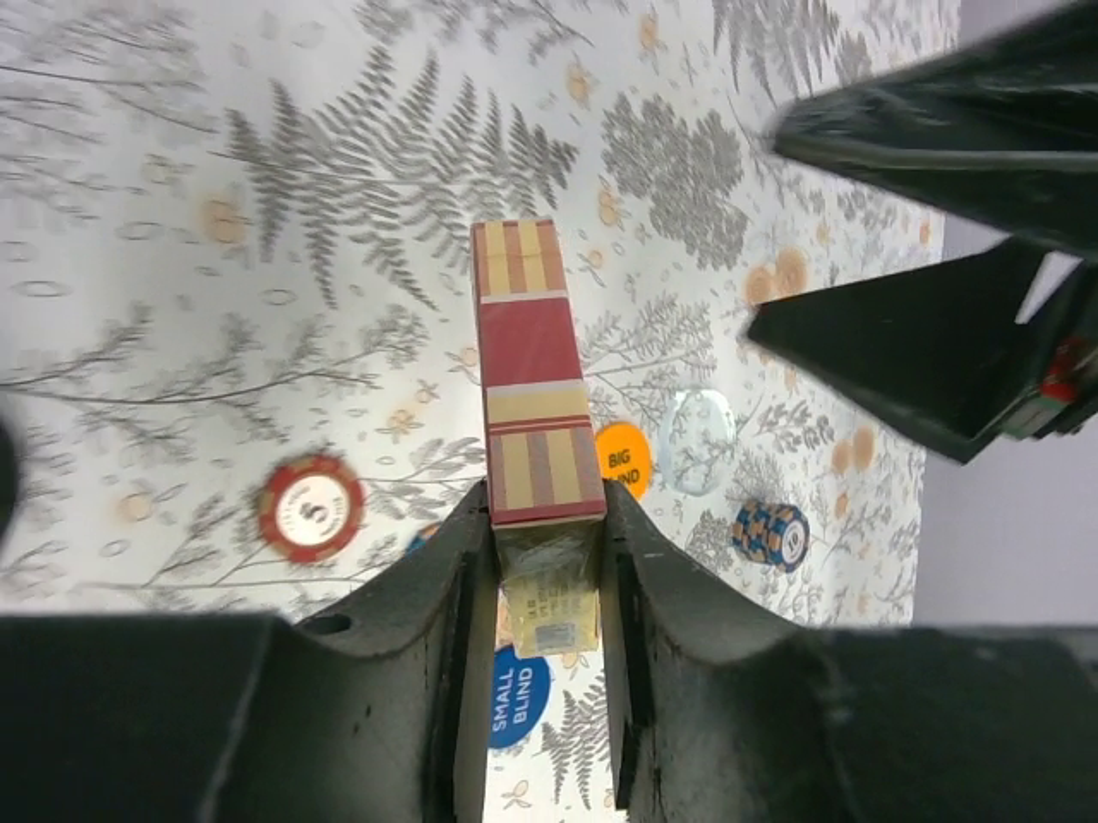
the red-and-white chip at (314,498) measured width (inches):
1.5
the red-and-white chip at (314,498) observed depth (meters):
0.248
